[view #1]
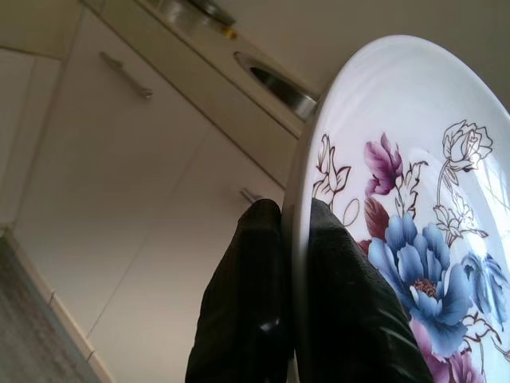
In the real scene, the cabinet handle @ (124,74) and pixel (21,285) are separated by 67.2 cm, point to point.
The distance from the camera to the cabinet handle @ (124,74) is 64.5 cm.
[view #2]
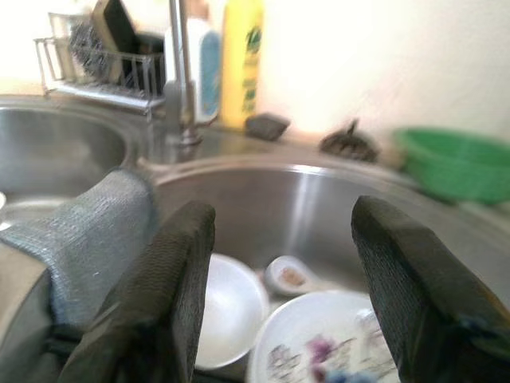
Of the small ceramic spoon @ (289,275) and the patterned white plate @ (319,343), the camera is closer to the patterned white plate.
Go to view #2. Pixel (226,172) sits 37.2 cm from the camera.
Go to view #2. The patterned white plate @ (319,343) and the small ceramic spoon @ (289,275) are 8.3 cm apart.
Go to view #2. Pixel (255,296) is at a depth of 36.6 cm.
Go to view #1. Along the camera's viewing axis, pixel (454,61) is 14.3 cm out.
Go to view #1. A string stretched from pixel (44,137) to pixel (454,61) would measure 95.6 cm.
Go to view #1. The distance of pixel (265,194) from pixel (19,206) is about 81.8 cm.
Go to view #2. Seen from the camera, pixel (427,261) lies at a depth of 6.3 cm.
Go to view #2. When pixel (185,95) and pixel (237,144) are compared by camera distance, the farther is pixel (237,144).
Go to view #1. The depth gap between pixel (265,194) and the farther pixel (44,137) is 32.9 cm.
